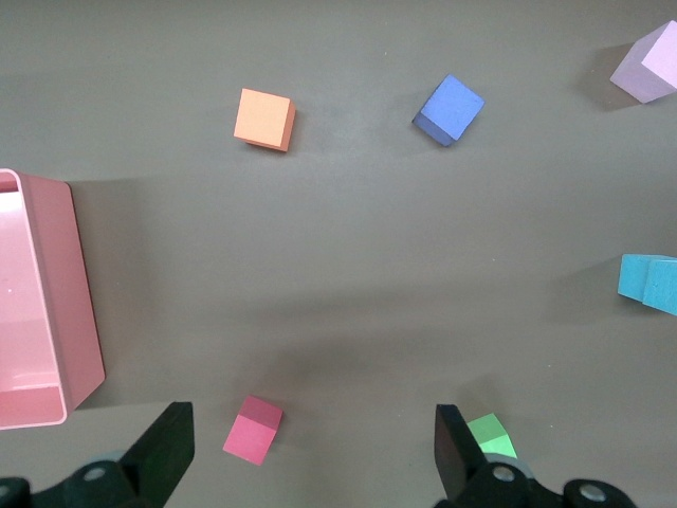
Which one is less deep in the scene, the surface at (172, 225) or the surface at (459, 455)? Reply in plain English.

Measured from the camera, the closer of the surface at (172, 225) and the surface at (459, 455) is the surface at (459, 455).

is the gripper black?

Yes, it's black.

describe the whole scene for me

A plain grey surface seen from above has coloured blocks scattered over it, in orange, dark blue, lilac, light blue, pink and green. A pink open container sits at the left edge. Two black gripper fingers reach in from the bottom, with the green block partly hidden by the right one.

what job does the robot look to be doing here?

It looks set up to pick up the coloured blocks, probably to put them in the bin.

